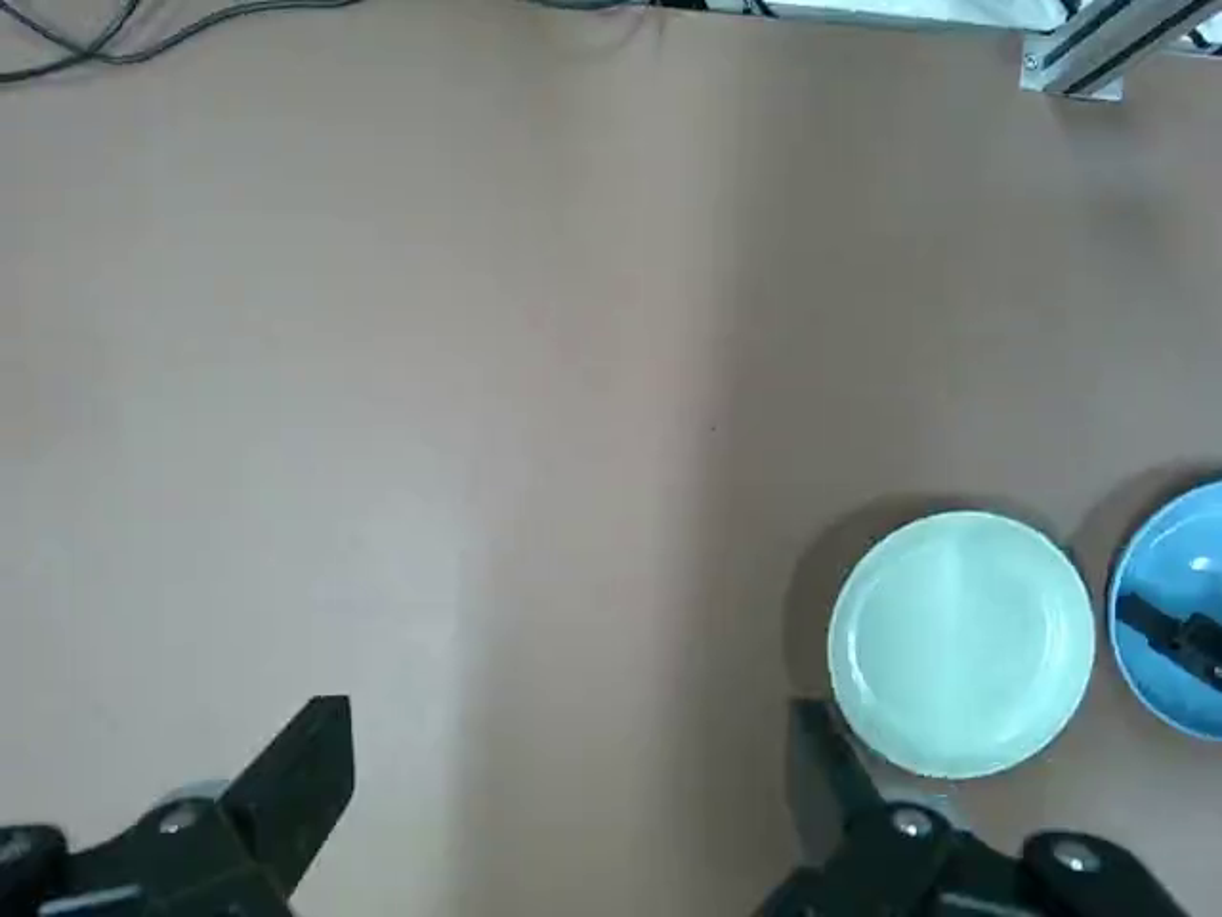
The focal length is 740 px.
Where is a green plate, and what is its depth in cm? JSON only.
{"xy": [961, 642], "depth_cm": 55.4}
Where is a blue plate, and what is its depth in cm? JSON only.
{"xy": [1188, 554], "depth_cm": 56.0}
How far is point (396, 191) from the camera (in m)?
0.537
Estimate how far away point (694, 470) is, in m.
0.552
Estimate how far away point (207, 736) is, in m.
0.563
